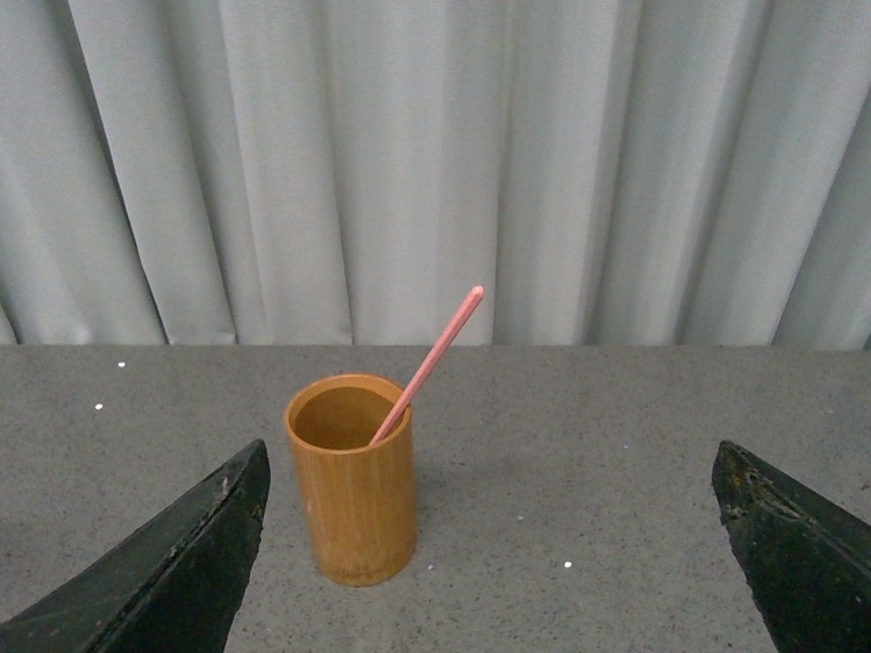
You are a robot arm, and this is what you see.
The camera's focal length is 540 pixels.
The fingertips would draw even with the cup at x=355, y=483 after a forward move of 162 mm.
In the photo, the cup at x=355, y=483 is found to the left of the gripper.
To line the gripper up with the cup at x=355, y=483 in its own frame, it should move 57 mm to the left and 173 mm down.
